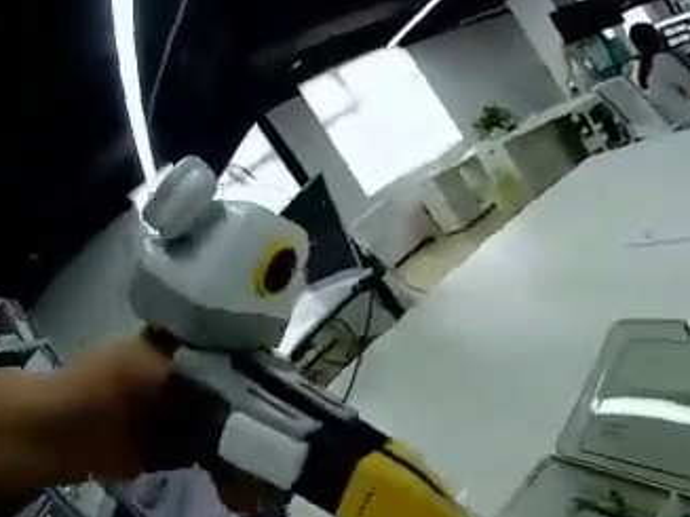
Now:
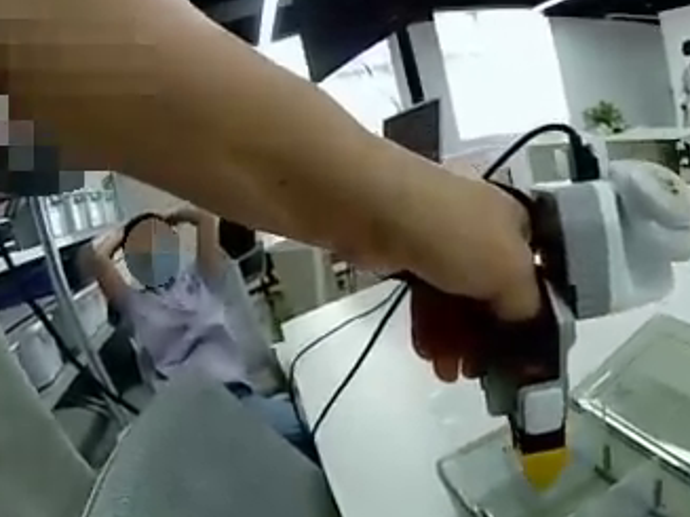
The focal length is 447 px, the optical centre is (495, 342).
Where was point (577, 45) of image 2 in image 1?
[443, 63]
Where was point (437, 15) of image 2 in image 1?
[302, 87]
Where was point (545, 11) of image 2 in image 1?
[400, 43]
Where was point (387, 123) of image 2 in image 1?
[284, 213]
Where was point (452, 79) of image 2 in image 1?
[338, 142]
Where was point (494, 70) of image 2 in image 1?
[375, 118]
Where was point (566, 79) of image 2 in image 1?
[445, 99]
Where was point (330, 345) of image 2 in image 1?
hidden
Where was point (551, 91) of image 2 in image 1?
[436, 116]
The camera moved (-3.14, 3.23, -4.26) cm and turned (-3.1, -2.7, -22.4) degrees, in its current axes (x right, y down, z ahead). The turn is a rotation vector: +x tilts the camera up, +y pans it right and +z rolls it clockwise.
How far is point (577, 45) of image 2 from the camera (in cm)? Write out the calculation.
In image 1: (443, 63)
Lens distortion: too large to triangulate
Depth ≈ 435.4 cm
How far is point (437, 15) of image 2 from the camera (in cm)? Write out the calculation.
In image 1: (302, 87)
Lens distortion: too large to triangulate
Depth ≈ 366.8 cm
